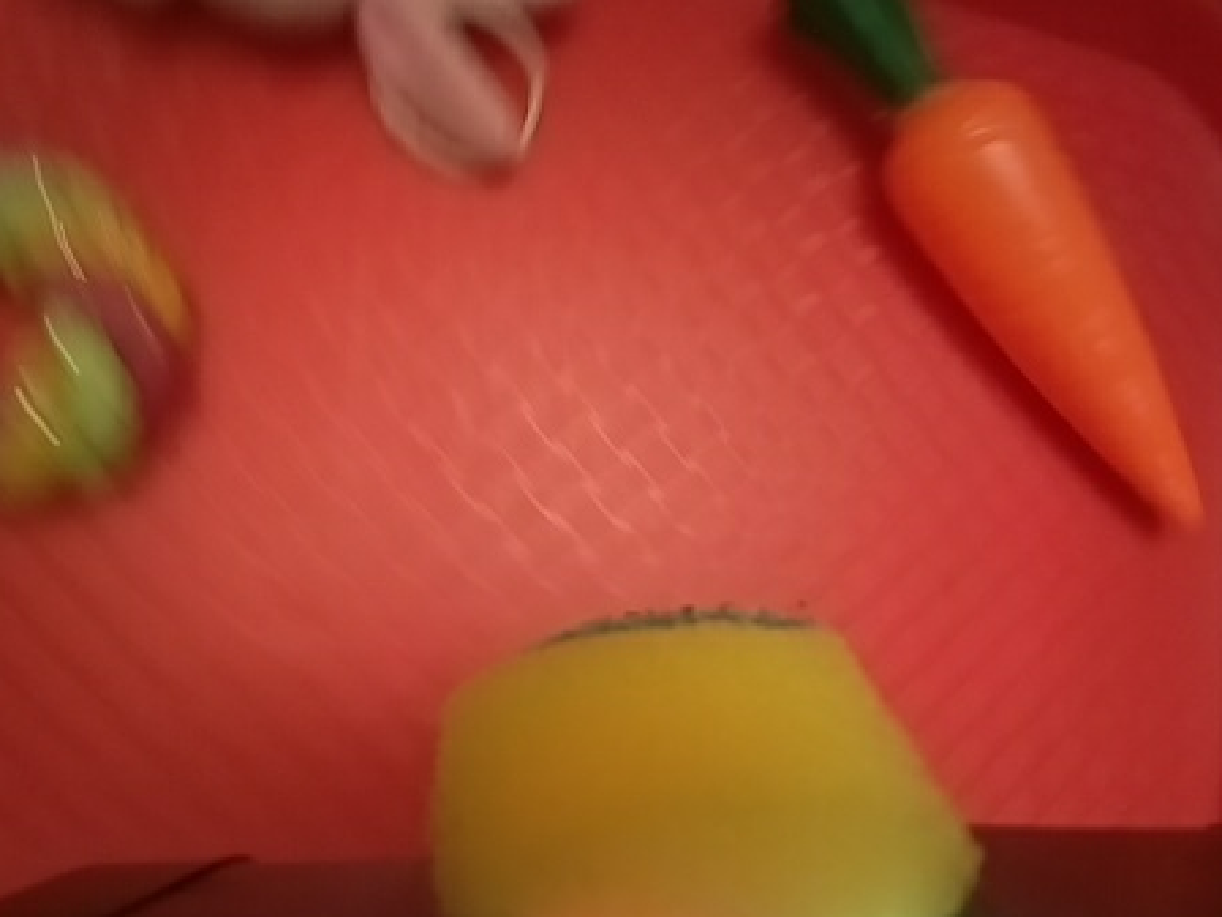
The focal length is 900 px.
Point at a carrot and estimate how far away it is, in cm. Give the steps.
Position in the image: (1038, 251)
Edge pixels: (937, 271), (1078, 183)
Size in pixels = sqrt((1078 - 937)^2 + (271 - 183)^2) = 166 px
Physical size ≈ 3.5 cm
Distance = focal length * physical size / size in pixels = 900 * 3.5 / 166 = 19.0 cm
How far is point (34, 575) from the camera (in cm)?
16.0
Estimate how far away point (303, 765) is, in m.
0.173
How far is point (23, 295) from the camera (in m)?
0.155
